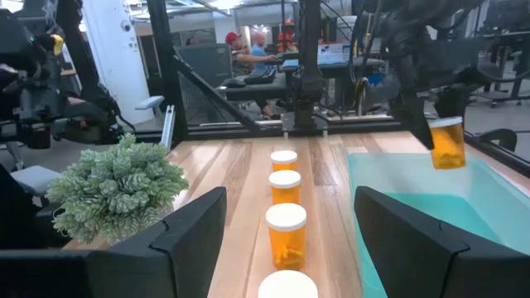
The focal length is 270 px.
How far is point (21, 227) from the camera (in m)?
0.42
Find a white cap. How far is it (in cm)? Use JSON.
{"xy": [287, 284], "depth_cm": 21.3}
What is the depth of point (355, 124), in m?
0.75
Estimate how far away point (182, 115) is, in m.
0.77
